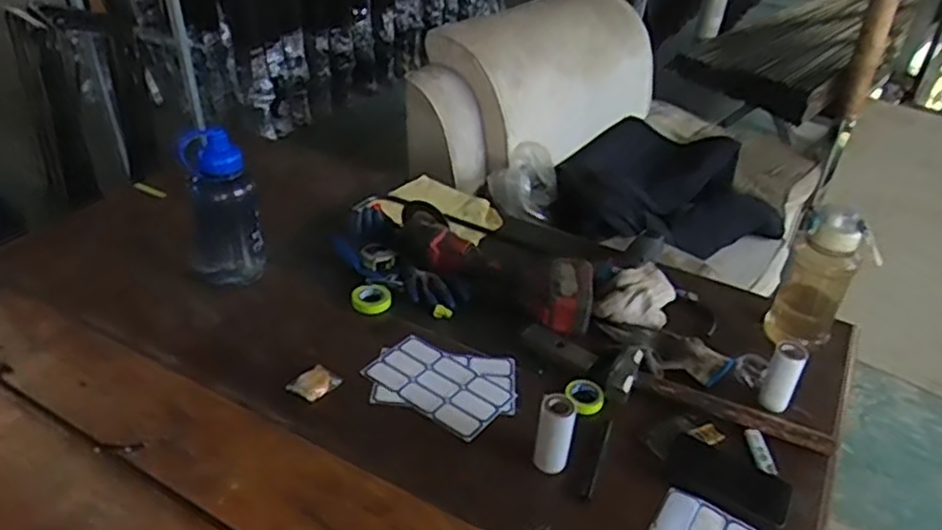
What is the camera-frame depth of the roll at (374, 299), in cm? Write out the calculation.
Opposite edges: (350, 299), (392, 299)
Real size parallel to the image plane ≈ 6.9 cm
Apparent size = 392 − 350 = 42 px
Focal length ≈ 710 px
Depth = focal length × real size / apparent size = 710 × 6.9 / 42 = 116.6 cm
